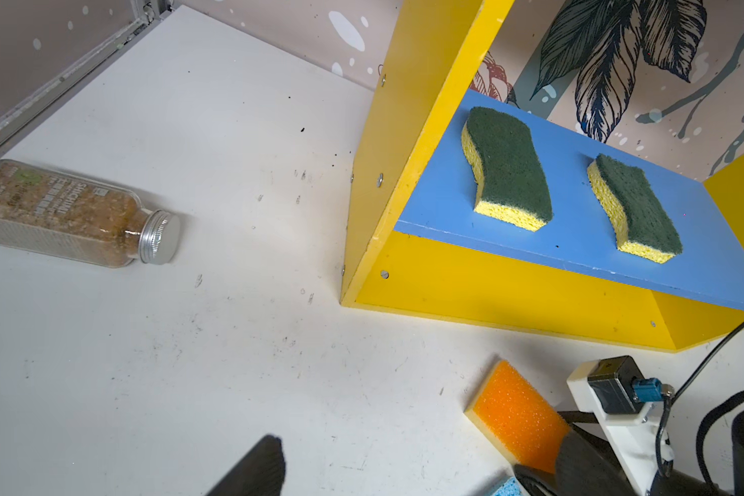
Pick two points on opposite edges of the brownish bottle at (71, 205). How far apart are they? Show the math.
Physical size ~ 6.1 cm
Edge pixels: (60, 257), (79, 175)
Size in pixels = sqrt((79 - 60)**2 + (257 - 175)**2) = 84 px
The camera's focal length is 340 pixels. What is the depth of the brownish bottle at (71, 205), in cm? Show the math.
Distance = focal length * physical size / size in pixels = 340 * 6.1 / 84 = 24.7 cm
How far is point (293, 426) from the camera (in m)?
0.28
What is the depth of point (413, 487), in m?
0.29
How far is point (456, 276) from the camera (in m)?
0.41
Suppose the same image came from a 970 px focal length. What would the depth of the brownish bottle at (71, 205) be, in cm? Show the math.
Distance = focal length * physical size / size in pixels = 970 * 6.1 / 84 = 70.4 cm
